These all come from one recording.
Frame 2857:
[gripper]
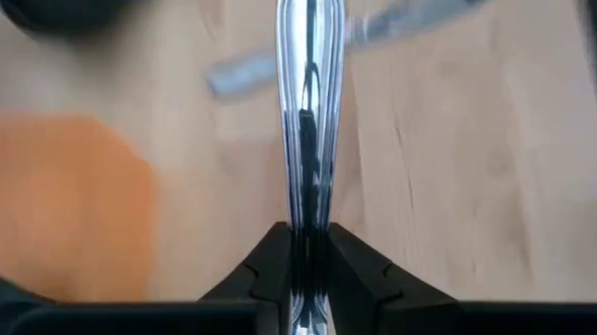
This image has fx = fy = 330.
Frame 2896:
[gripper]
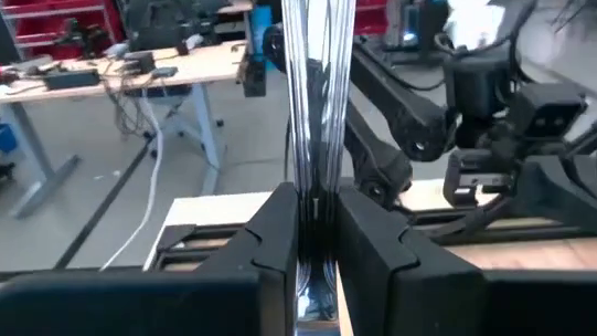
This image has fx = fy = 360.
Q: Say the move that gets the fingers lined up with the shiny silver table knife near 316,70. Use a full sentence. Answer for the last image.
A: The gripper is lined up with the shiny silver table knife near 316,70 once it moves 0.2cm left and 4.1cm up.
